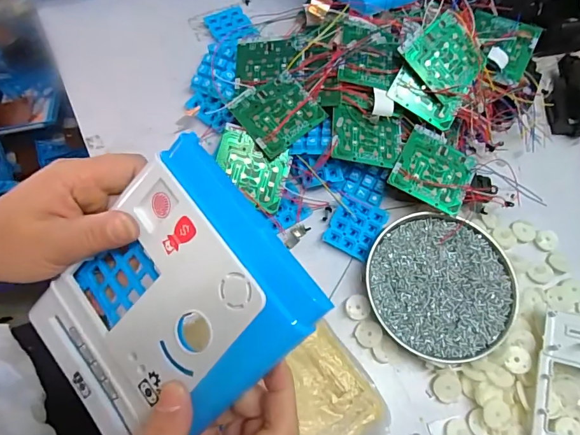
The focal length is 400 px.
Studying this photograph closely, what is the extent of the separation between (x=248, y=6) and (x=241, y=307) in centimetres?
46.0

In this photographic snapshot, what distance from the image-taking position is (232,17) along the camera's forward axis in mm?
503

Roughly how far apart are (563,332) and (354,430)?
20.5cm

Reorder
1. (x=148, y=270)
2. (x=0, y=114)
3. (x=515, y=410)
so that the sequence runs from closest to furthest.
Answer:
1. (x=148, y=270)
2. (x=515, y=410)
3. (x=0, y=114)

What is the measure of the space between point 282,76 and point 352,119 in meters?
0.085

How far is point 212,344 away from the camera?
209mm

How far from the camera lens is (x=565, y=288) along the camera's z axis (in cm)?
38.9

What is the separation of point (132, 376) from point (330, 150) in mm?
254

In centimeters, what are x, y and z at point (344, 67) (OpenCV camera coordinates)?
(5.4, -14.9, 39.8)

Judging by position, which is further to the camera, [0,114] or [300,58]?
[0,114]

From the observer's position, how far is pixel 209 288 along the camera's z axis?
0.209 m

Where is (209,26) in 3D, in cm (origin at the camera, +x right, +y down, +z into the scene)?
(-10.0, -23.8, 50.3)

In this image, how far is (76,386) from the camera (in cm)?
24.8

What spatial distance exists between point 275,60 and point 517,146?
0.282 metres

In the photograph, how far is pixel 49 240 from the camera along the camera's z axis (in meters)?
0.228

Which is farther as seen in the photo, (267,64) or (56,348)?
(267,64)

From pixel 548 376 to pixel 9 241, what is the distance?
1.355 ft

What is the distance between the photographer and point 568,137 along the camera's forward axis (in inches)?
18.07

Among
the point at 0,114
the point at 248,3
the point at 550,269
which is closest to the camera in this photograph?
the point at 550,269

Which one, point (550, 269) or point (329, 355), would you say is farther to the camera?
point (550, 269)

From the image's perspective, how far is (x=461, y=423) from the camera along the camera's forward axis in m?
0.340

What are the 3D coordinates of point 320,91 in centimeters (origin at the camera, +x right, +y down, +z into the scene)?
(3.1, -12.6, 40.3)

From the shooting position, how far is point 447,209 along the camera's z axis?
1.254 feet
